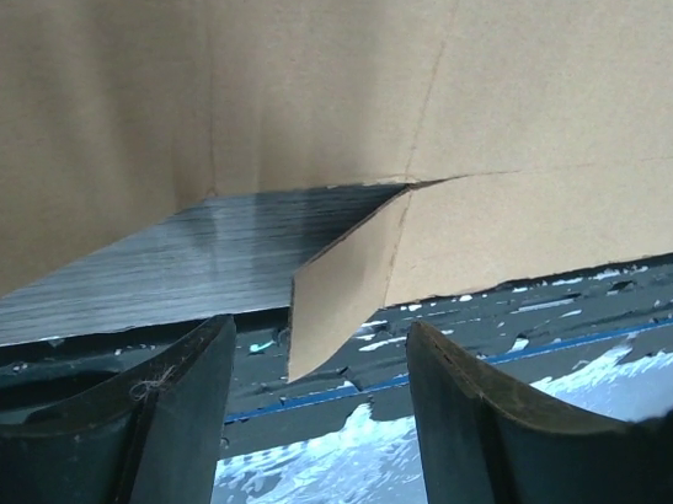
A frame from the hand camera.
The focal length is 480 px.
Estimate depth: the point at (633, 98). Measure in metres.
0.16
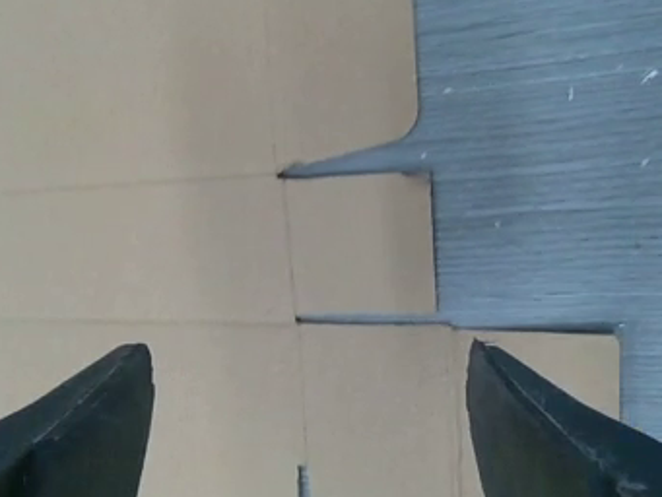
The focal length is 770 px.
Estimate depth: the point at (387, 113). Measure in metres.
0.29
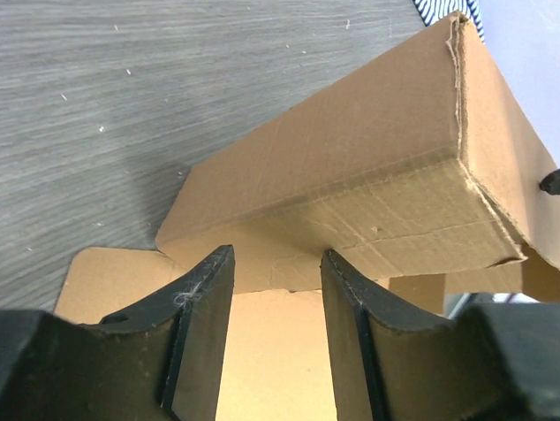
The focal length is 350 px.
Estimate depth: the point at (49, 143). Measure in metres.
0.19
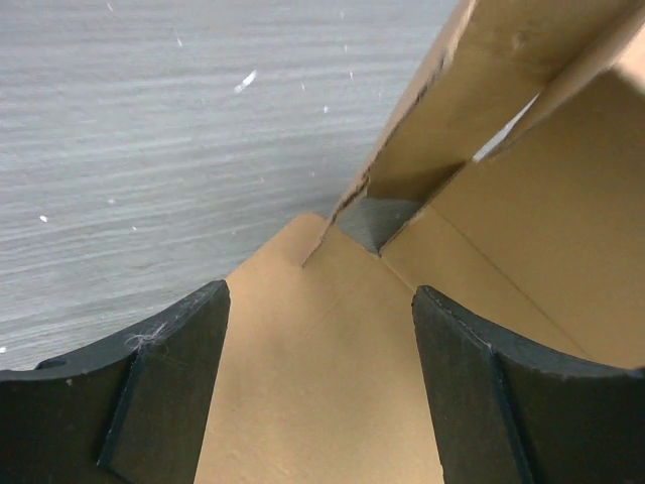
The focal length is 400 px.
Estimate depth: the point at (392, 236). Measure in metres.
0.27
